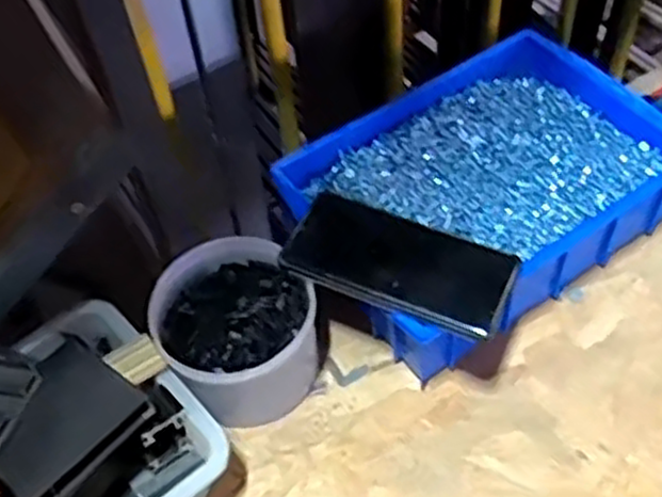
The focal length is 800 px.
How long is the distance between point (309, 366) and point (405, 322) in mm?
101

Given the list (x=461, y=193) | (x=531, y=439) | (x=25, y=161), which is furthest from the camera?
(x=461, y=193)

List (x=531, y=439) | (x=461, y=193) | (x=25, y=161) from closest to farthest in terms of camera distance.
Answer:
(x=25, y=161)
(x=531, y=439)
(x=461, y=193)

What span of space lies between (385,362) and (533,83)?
0.30 metres

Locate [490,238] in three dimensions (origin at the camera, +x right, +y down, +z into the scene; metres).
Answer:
(0.124, -0.008, 0.616)

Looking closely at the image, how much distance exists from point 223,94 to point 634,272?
453 mm

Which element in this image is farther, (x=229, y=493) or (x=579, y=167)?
(x=579, y=167)

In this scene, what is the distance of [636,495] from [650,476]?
0.75 inches

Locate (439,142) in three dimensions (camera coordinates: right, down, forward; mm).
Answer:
(94, -91, 683)

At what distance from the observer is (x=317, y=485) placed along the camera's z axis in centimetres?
57.1

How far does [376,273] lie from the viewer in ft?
1.84

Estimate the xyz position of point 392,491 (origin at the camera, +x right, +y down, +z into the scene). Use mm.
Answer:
(44, 172, 566)

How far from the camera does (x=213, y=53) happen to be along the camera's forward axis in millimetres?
802

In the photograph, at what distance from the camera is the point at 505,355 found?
0.63 meters

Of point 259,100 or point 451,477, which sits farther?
point 259,100

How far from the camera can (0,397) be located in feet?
1.71

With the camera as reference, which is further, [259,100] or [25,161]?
[259,100]

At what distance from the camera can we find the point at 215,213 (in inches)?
36.37

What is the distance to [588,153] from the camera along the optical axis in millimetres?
673

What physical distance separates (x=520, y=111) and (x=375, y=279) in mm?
253

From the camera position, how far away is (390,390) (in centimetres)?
61.7

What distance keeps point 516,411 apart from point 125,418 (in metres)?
0.28

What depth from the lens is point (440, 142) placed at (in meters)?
0.68
